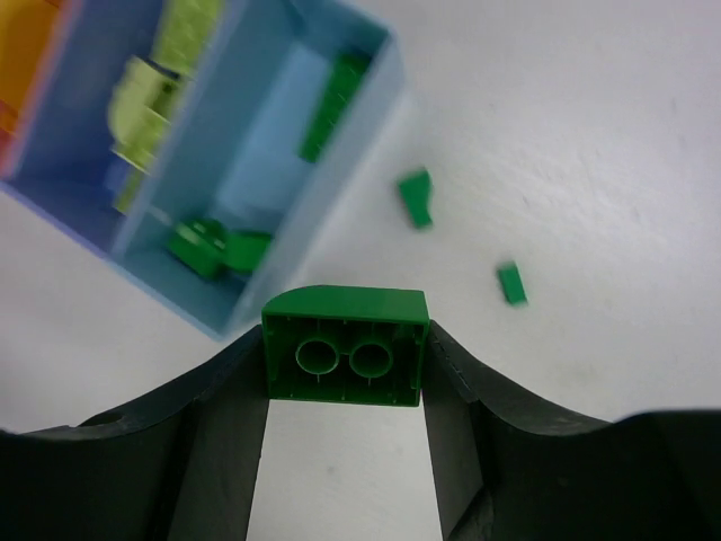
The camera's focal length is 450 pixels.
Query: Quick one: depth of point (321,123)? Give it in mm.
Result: 258 mm
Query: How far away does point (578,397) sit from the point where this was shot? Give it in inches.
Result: 10.5 in
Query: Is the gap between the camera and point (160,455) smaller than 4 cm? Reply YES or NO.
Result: NO
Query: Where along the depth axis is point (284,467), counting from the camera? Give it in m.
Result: 0.306 m
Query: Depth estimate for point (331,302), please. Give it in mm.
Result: 135 mm
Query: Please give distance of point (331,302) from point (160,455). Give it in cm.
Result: 7.4 cm
